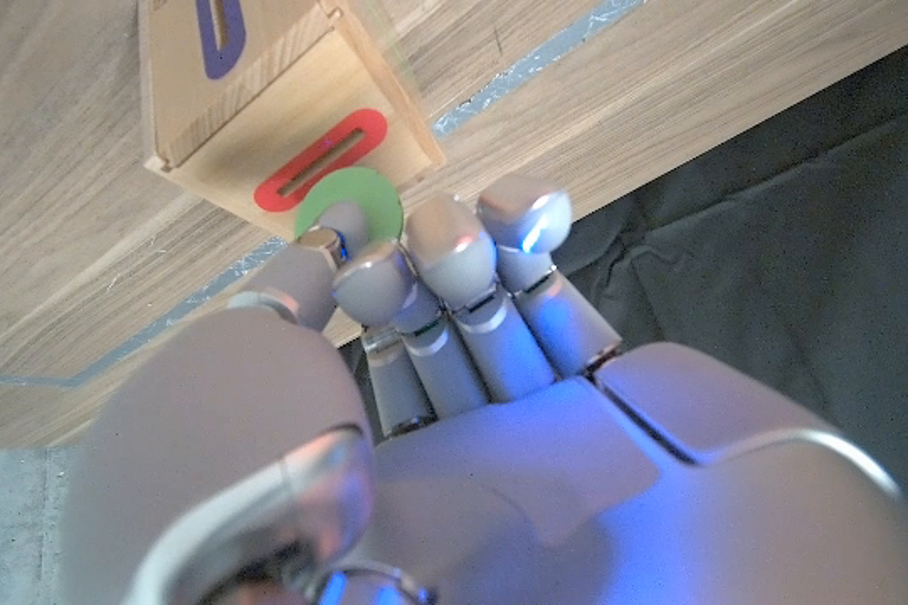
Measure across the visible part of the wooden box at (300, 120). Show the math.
True size ≈ 10.5 cm
Edges: (148, 120), (427, 120)
Size in the image = 427 − 148 = 279 px
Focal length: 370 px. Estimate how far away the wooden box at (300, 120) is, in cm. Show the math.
Distance = focal length × true size / size in the image = 370 × 10.5 / 279 = 13.9 cm
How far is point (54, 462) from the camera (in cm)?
54.3
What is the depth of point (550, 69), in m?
0.264
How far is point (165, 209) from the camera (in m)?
0.255
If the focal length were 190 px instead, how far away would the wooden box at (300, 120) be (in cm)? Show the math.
Distance = focal length × true size / size in the image = 190 × 10.5 / 279 = 7.2 cm
